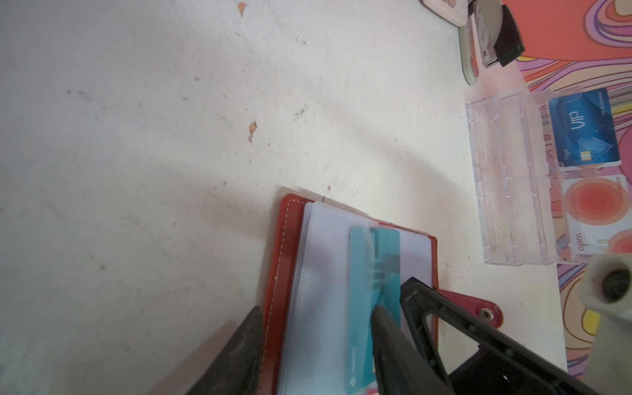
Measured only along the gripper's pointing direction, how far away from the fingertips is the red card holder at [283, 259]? Around 2.6 cm
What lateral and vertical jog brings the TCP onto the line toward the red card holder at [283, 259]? 1.6 cm to the left; 0.8 cm up
